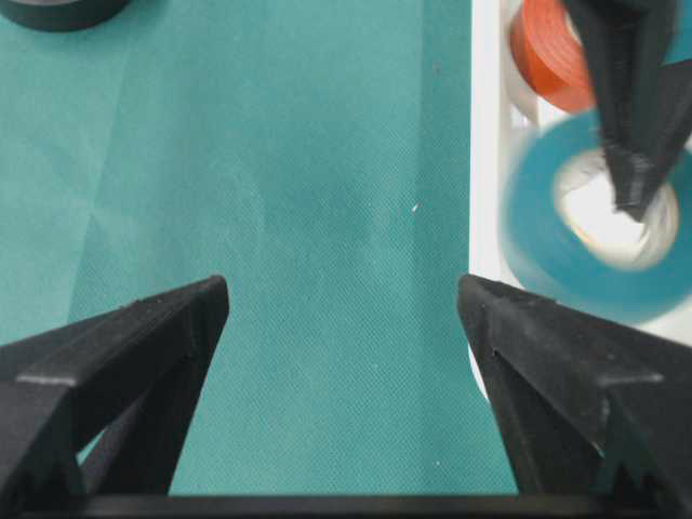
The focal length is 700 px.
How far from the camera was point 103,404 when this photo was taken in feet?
0.31

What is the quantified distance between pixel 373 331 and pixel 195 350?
144 millimetres

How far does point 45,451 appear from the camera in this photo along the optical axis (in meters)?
0.08

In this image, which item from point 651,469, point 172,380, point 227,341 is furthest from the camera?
point 227,341

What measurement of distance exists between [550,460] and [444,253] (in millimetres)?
174

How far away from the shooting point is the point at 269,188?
0.943 feet

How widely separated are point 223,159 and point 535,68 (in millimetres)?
139

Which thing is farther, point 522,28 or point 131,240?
point 522,28

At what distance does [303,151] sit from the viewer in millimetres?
294

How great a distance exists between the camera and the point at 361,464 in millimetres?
259

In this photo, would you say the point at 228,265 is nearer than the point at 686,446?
No

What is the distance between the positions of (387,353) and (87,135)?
0.15 metres

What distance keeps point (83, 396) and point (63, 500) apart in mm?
13

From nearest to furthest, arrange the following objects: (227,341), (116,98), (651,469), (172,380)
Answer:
1. (651,469)
2. (172,380)
3. (227,341)
4. (116,98)

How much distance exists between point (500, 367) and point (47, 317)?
190 mm

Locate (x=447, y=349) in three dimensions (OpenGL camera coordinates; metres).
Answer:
(0.042, -0.031, -0.276)

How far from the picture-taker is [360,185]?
0.960 ft

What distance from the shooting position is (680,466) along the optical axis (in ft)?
0.25

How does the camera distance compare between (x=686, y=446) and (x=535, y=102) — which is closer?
(x=686, y=446)

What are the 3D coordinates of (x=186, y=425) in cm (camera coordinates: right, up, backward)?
(-2.9, -2.9, -13.3)

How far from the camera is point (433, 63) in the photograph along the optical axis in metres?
0.31

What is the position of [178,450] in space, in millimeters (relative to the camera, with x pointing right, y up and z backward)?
(-30, -33, -129)

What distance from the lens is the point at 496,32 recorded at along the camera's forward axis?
272 millimetres
